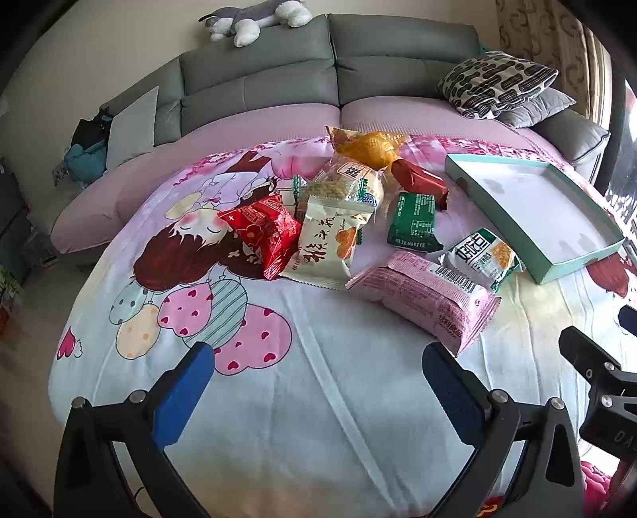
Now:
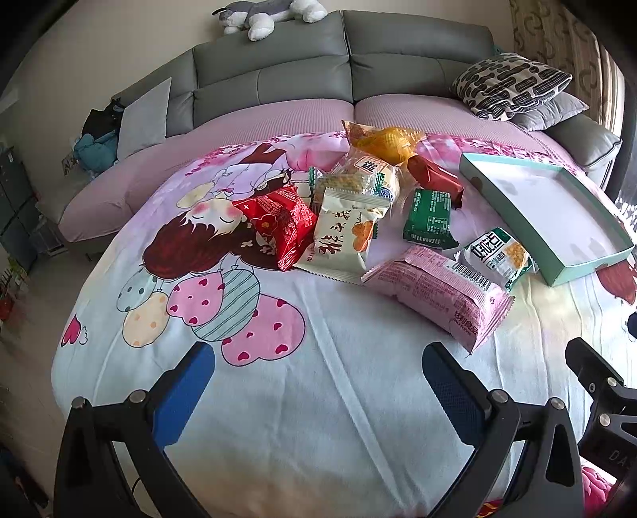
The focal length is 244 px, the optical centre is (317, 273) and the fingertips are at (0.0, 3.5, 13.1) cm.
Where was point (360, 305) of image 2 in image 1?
[346, 311]
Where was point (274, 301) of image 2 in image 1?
[261, 310]
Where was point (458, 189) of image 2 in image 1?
[443, 191]
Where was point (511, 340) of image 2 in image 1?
[499, 341]
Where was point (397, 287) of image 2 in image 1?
[382, 293]
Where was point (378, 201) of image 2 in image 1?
[361, 207]
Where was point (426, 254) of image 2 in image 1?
[409, 258]
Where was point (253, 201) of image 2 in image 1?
[238, 211]
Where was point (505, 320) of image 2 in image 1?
[492, 321]
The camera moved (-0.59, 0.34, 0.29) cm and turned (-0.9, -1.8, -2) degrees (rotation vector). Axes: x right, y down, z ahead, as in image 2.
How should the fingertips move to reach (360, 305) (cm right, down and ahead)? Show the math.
In image 1: (346, 311)
Lens distortion: small
Without the rotation = (346, 311) rotated by (0.9, 1.8, 2) degrees = (352, 308)
Shift in x = 352 - 360 = -8 px, too small to triangulate
Depth by eye: about 18.7 cm
Right of the camera = (x - centre x) * depth / focal length = (360 - 317) * 18.7 / 244 = 3.3 cm
Down from the camera = (y - centre y) * depth / focal length = (305 - 273) * 18.7 / 244 = 2.5 cm
Offset = (right, down, depth) - fingertips = (3.3, 2.5, 18.7) - (0.0, 3.5, 13.1) = (3.3, -1.0, 5.6) cm
Would closing now pinch that exact spot? no
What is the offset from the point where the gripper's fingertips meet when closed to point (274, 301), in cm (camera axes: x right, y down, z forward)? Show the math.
In image 1: (261, 310)
Lens distortion: small
Without the rotation = (261, 310) rotated by (0.9, 1.8, 2) degrees = (268, 304)
Shift in x = 268 - 274 = -6 px, too small to triangulate
Depth by eye: about 19.9 cm
Right of the camera = (x - centre x) * depth / focal length = (274 - 317) * 19.9 / 244 = -3.5 cm
Down from the camera = (y - centre y) * depth / focal length = (301 - 273) * 19.9 / 244 = 2.3 cm
Offset = (right, down, depth) - fingertips = (-3.5, 2.3, 19.9) - (0.0, 3.5, 13.1) = (-3.5, -1.2, 6.8) cm
Would closing now pinch that exact spot? no
